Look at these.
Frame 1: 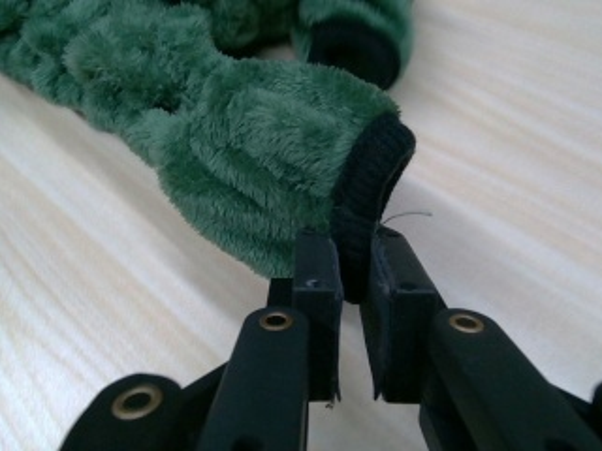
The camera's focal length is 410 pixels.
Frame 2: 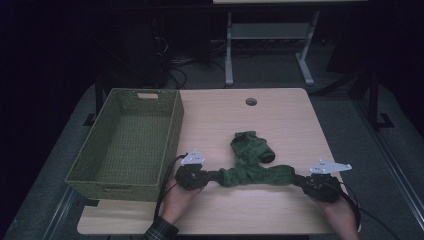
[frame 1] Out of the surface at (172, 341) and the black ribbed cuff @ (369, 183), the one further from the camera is the surface at (172, 341).
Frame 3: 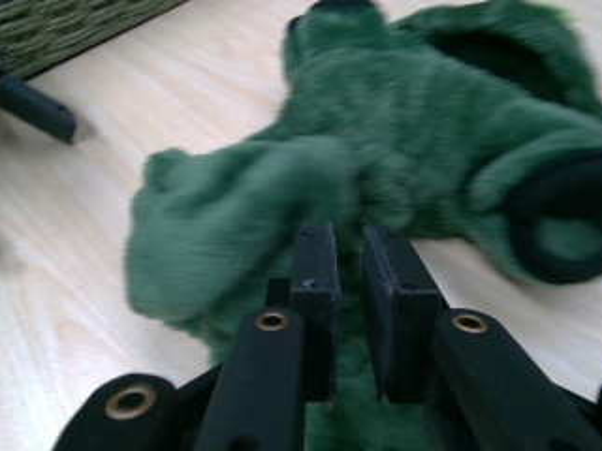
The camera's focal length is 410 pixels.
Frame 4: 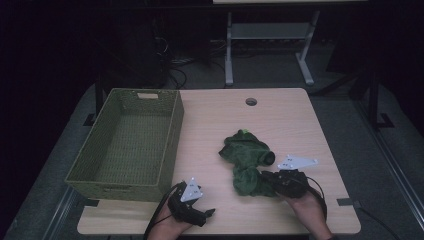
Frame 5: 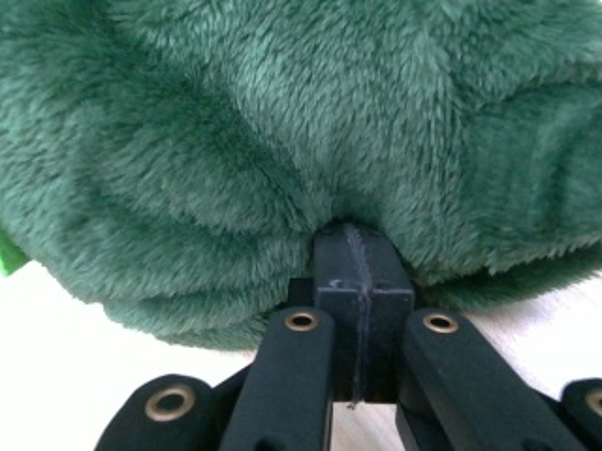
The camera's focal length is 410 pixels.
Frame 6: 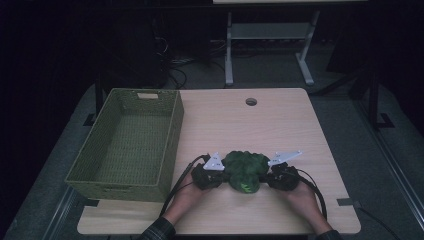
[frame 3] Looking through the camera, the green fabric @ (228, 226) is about 4 inches away.
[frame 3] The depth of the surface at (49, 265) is 8 inches.
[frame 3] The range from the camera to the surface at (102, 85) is 11 inches.
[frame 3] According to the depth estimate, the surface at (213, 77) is 10 inches from the camera.
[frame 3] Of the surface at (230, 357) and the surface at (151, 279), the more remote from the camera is the surface at (151, 279).
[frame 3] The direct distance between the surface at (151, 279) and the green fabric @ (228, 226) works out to 1 inch.
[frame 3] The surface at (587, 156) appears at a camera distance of 5 inches.
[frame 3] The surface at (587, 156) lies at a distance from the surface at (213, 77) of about 8 inches.
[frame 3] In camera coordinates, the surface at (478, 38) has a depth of 8 inches.
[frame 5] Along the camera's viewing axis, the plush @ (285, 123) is 4 inches out.
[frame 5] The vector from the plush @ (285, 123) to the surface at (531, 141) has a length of 2 inches.
